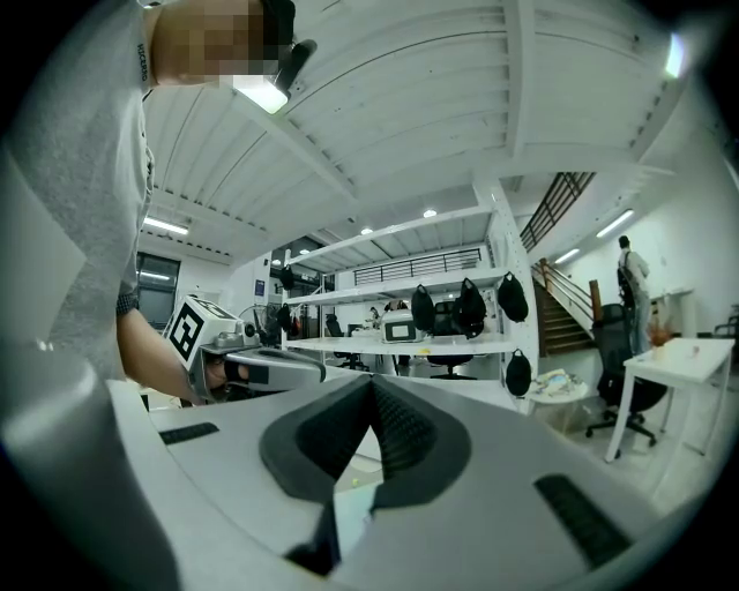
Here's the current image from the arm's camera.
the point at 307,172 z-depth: 1.71 m
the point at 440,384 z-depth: 1.32 m
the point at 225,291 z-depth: 3.39 m
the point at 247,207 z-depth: 2.12 m
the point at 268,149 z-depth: 1.30 m
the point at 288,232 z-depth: 2.83 m
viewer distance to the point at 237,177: 1.54 m
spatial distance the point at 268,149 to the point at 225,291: 3.48 m
